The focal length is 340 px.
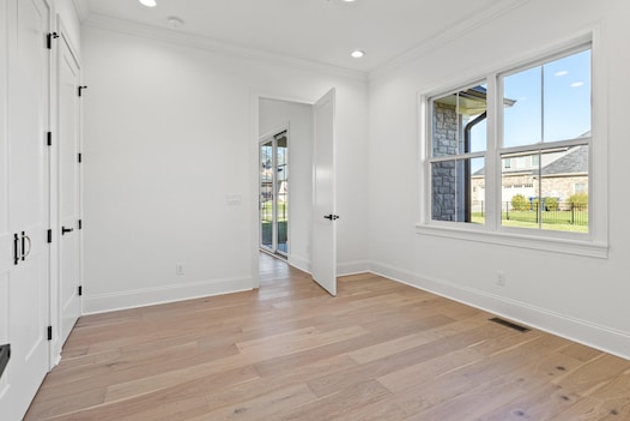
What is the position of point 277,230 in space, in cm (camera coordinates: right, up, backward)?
(-70, -38, -664)

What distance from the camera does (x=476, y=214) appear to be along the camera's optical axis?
3517mm

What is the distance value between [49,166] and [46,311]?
90 cm

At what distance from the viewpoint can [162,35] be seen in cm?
363

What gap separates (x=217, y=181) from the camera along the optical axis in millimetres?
3959

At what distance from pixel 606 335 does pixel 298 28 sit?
3.78 meters

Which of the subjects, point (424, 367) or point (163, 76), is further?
point (163, 76)

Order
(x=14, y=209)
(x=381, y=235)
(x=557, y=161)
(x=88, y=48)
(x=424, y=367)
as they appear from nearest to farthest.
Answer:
(x=14, y=209)
(x=424, y=367)
(x=557, y=161)
(x=88, y=48)
(x=381, y=235)

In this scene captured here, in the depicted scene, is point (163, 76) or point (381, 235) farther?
point (381, 235)

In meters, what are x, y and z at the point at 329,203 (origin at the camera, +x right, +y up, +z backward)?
(0.18, 0.09, -4.00)

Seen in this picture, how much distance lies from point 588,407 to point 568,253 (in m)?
1.19

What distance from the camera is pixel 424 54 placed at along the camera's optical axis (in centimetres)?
393

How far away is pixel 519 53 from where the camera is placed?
9.62ft

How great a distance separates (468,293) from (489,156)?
1.39m

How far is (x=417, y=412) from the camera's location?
186 centimetres

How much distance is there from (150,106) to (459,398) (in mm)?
3696

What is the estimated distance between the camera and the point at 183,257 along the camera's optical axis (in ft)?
12.5

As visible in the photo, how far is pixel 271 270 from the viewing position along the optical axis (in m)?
5.16

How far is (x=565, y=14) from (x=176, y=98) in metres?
3.66

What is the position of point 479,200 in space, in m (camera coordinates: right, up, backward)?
(1.71, 0.10, -3.48)

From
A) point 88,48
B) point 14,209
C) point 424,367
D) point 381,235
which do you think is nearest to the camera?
point 14,209

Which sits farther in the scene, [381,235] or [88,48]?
[381,235]

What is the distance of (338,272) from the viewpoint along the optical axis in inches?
186
